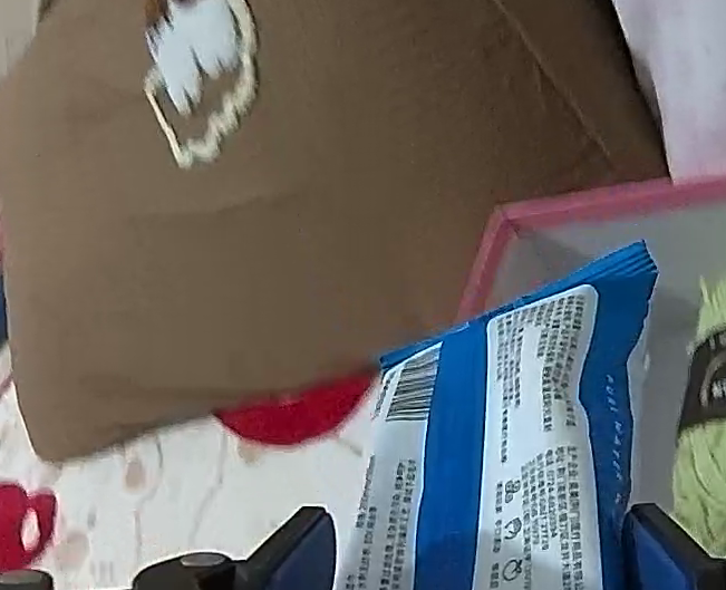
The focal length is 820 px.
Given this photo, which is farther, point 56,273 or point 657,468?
point 56,273

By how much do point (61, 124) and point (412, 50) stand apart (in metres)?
0.379

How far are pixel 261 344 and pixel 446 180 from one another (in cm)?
19.5

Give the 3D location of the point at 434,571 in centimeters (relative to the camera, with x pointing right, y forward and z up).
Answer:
(1.1, 12.5, -4.3)

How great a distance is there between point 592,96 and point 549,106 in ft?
0.077

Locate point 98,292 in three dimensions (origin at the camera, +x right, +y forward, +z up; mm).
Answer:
(-206, 621, 3)

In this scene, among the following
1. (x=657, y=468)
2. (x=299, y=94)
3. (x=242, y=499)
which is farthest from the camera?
(x=242, y=499)

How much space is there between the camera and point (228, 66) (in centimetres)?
44.8

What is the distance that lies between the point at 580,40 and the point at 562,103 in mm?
34

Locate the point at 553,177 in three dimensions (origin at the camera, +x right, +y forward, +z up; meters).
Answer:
(0.091, 0.390, 0.057)

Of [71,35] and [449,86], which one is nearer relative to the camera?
[449,86]

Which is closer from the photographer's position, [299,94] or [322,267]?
[299,94]

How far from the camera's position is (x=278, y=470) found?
0.545 metres

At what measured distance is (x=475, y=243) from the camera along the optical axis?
42.8 cm

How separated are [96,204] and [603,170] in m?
0.391

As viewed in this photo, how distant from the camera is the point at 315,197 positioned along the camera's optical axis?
458 millimetres

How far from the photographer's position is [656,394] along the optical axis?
0.386m

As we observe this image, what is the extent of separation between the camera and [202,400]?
2.004 ft

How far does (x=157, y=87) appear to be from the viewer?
0.514m

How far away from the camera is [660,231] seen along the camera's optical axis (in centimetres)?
32.7

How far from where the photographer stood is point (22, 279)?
0.712 m

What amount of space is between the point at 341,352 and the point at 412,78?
0.641ft

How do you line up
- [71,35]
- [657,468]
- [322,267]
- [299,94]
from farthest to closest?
[71,35] > [322,267] > [299,94] > [657,468]
